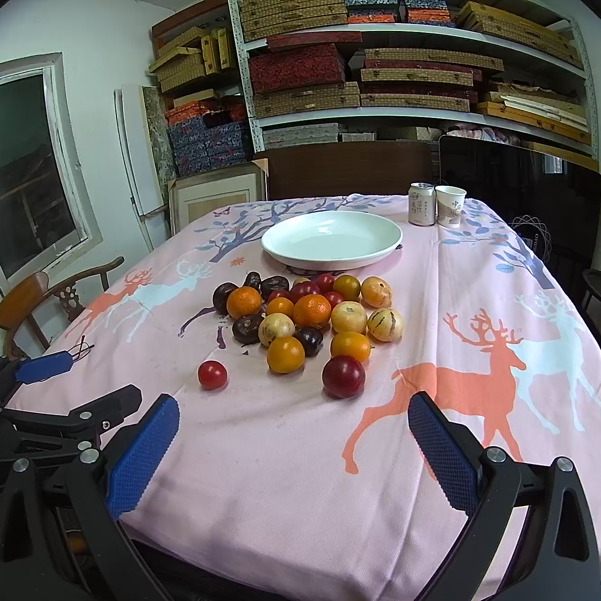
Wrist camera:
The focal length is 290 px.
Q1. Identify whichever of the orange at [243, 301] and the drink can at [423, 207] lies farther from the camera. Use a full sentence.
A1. Given the orange at [243, 301] and the drink can at [423, 207], the farther one from the lens is the drink can.

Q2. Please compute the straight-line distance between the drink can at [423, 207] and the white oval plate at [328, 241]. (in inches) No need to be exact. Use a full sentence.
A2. Measured point to point, the drink can at [423, 207] and the white oval plate at [328, 241] are 9 in apart.

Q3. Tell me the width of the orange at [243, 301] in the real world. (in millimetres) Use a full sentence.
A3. The real width of the orange at [243, 301] is roughly 46 mm.

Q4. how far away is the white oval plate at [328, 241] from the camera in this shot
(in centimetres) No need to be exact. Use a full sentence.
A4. In this image, the depth of the white oval plate at [328, 241] is roughly 53 cm.

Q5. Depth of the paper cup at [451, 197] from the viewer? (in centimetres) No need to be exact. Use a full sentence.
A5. From the viewpoint of this photo, the paper cup at [451, 197] is 50 cm away.

